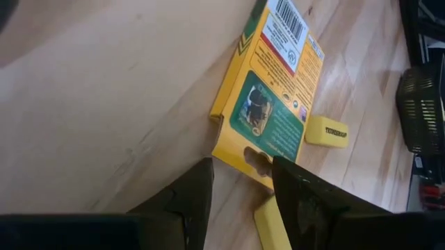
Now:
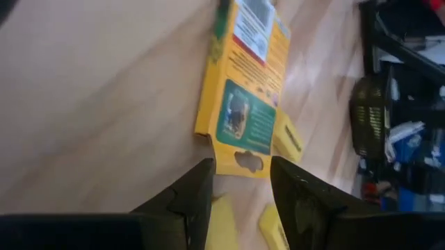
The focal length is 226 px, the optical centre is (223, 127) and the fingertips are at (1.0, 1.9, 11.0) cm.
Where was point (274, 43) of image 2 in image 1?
[305, 58]
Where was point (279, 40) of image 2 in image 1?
[311, 57]
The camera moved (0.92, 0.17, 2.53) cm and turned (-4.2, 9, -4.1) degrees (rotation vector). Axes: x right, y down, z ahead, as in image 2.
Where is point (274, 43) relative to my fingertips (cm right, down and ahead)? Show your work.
Match in image 1: (305, 58)
Lens distortion: small
With the camera's turn undone = (305, 58) rotated by (4.2, -9, 4.1) degrees = (273, 48)
Disparity in y = 48 - 43 = 5 px, too small to triangulate
Estimated depth ~ 14.1 cm
Right of the camera = (x - centre x) * depth / focal length = (274 - 223) * 14.1 / 226 = 3.2 cm
Down from the camera = (y - centre y) * depth / focal length = (43 - 127) * 14.1 / 226 = -5.2 cm
Offset = (right, down, depth) - fingertips = (3.2, -5.2, 14.1) - (1.0, 1.9, 11.0) = (2.2, -7.1, 3.1) cm
Would the fingertips close on that exact spot? no
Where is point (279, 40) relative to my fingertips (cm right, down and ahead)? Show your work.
Match in image 1: (311, 57)
Lens distortion: small
With the camera's turn undone = (311, 57) rotated by (4.2, -9, 4.1) degrees = (279, 47)
Disparity in y = 47 - 40 = 7 px, too small to triangulate
Estimated depth ~ 14.5 cm
Right of the camera = (x - centre x) * depth / focal length = (279 - 223) * 14.5 / 226 = 3.6 cm
Down from the camera = (y - centre y) * depth / focal length = (40 - 127) * 14.5 / 226 = -5.6 cm
Offset = (right, down, depth) - fingertips = (3.6, -5.6, 14.5) - (1.0, 1.9, 11.0) = (2.6, -7.5, 3.5) cm
Would the fingertips close on that exact spot? no
